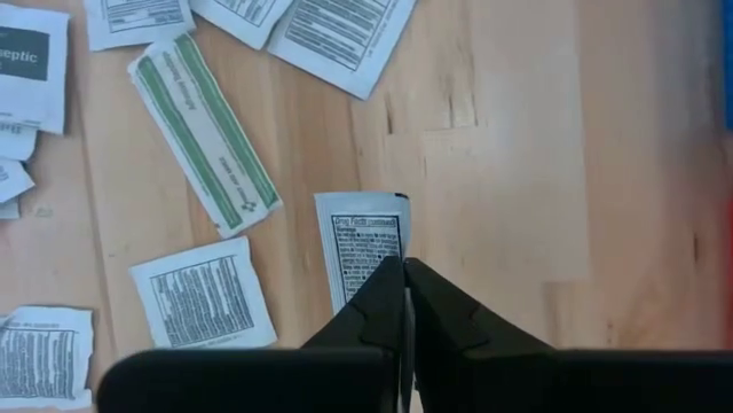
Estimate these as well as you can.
distance between the dark label near x=24, y=44 and the long green-striped packet near x=174, y=80 - 6 cm.
length of the long green-striped packet near x=174, y=80 - 9 cm.
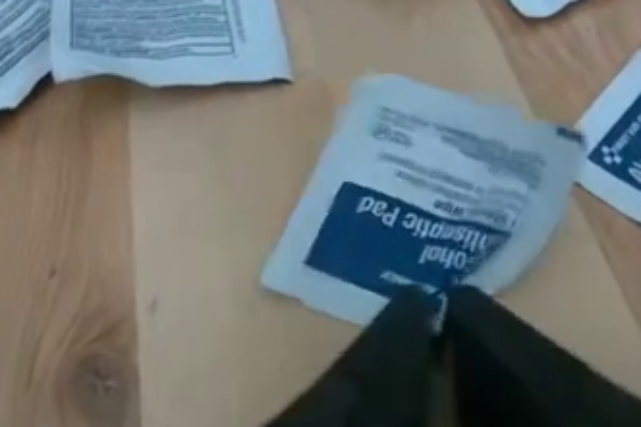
distance between the blue-marked packet near x=429, y=211 and the dark blue label near x=387, y=246 - 1 cm.
